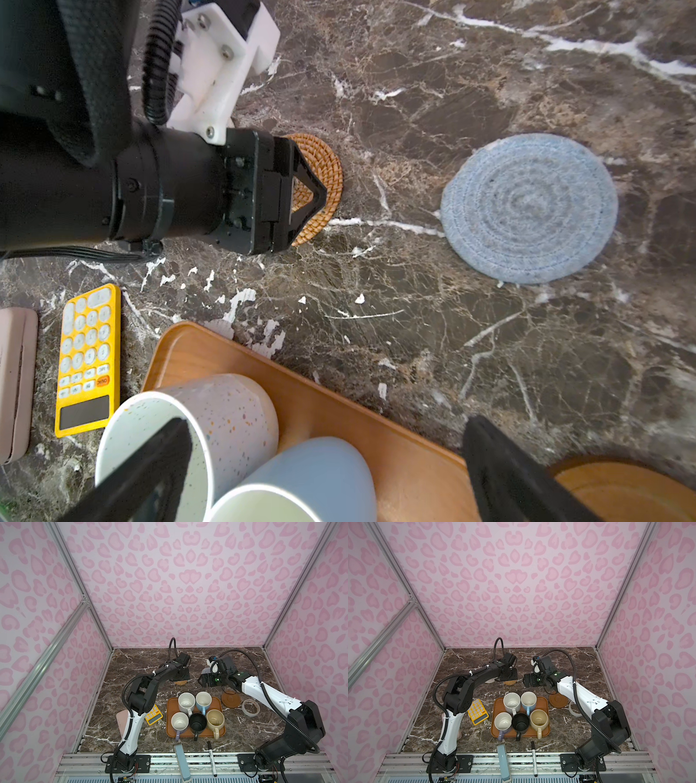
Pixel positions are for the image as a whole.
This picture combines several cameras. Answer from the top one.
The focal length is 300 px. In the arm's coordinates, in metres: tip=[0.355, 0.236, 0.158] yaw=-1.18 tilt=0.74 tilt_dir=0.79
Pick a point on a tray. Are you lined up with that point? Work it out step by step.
Tray: at (405, 467)
Where the gripper would land, going straight down: (386, 372)
Error right in the image ≈ 0.012 m
Error up in the image ≈ -0.060 m
Image right, in the arm's axes = (cos(yaw), sin(yaw)) = (cos(-1.18), sin(-1.18)) = (0.381, -0.925)
Image up, in the arm's axes = (-sin(yaw), cos(yaw)) = (0.925, 0.381)
Move = error right × image right + error up × image up = 0.012 × (0.381, -0.925) + (-0.060) × (0.925, 0.381) = (-0.051, -0.034) m
Goal = tip + move = (0.355, 0.236) + (-0.051, -0.034) = (0.304, 0.202) m
Length of the move = √((-0.051)² + (-0.034)²) = 0.061 m
Lined up (within 0.02 m)? 0.061 ≥ 0.02, so no
